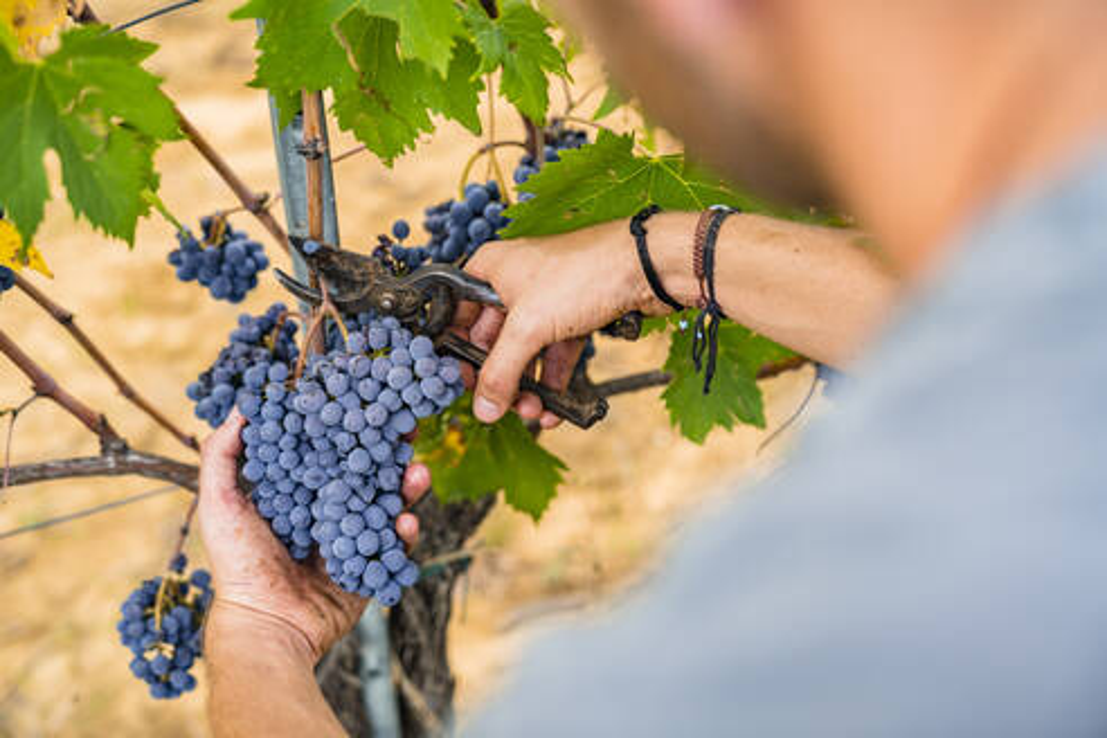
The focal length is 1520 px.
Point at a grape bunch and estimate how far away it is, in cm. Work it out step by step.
Position in the image: (345, 448)
Opposite edges: (331, 579), (367, 313)
Span in the image = sqrt((367 - 331)^2 + (579 - 313)^2) = 268 px
Real span: about 14.2 cm
Distance from the camera = focal length * real span / span in the image = 1520 * 14.2 / 268 = 80.5 cm
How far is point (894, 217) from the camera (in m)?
0.559
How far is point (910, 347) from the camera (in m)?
0.490
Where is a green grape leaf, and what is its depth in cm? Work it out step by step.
Position in the image: (615, 187)
Opposite edges: (505, 214), (761, 203)
Span in the image = sqrt((761 - 505)^2 + (214 - 203)^2) = 256 px
Real span: about 15.2 cm
Distance from the camera = focal length * real span / span in the image = 1520 * 15.2 / 256 = 90.2 cm
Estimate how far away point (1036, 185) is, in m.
0.492
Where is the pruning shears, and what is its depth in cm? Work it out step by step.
Position in the image: (437, 313)
Opposite edges: (293, 246), (604, 399)
Span in the image = sqrt((604 - 293)^2 + (399 - 246)^2) = 347 px
Real span: about 19.2 cm
Distance from the camera = focal length * real span / span in the image = 1520 * 19.2 / 347 = 84.1 cm
